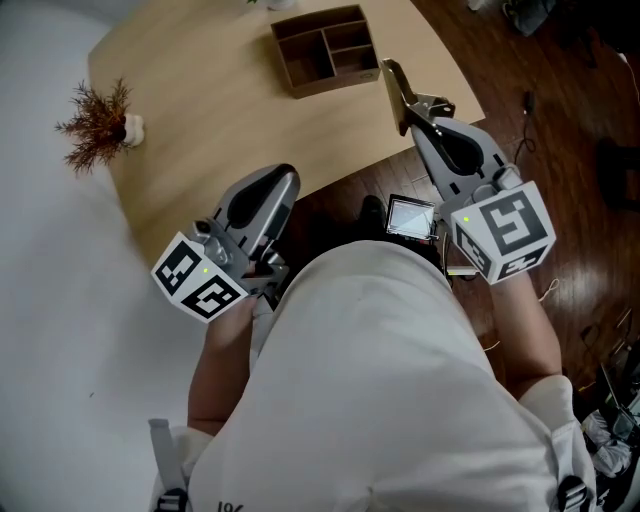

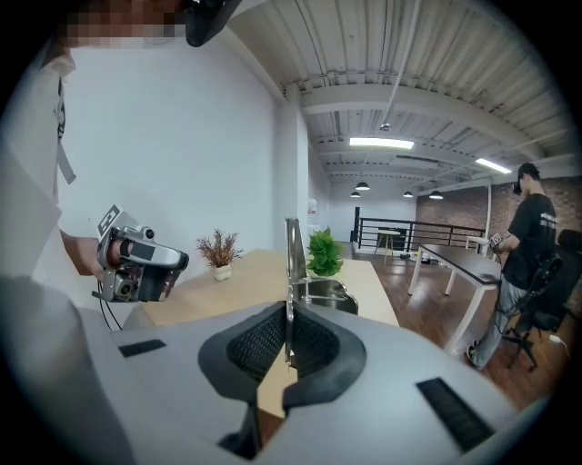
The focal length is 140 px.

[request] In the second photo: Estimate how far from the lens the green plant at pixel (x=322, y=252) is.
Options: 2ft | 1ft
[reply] 2ft
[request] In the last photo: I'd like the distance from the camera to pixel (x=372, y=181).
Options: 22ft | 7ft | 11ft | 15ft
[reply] 15ft
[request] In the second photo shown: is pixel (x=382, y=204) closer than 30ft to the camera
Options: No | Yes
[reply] Yes
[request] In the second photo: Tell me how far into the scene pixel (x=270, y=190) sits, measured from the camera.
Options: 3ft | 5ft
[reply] 5ft
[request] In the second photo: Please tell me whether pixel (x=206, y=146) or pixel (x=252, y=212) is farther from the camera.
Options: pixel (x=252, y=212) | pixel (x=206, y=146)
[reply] pixel (x=252, y=212)
